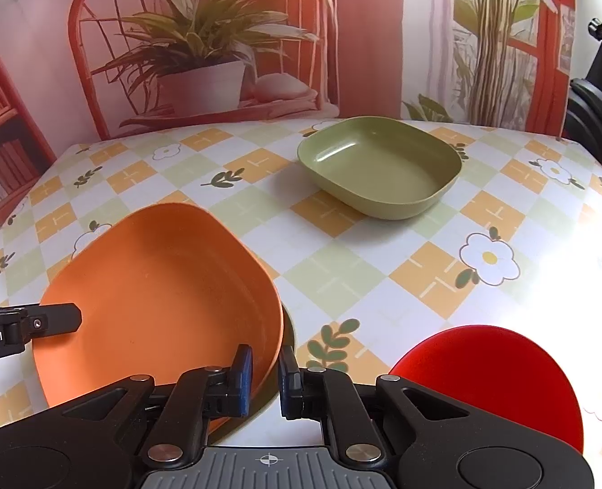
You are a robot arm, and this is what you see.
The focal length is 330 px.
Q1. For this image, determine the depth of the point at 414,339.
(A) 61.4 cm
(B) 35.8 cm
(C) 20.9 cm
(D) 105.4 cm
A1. C

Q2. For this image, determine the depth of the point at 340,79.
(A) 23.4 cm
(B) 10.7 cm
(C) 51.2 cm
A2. C

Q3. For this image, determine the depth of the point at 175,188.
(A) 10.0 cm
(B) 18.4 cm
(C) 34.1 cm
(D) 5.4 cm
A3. C

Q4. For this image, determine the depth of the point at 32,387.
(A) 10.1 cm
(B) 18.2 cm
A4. B

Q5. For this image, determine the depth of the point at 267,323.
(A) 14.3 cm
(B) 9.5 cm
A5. A

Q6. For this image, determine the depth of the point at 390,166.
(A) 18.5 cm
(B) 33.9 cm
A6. B

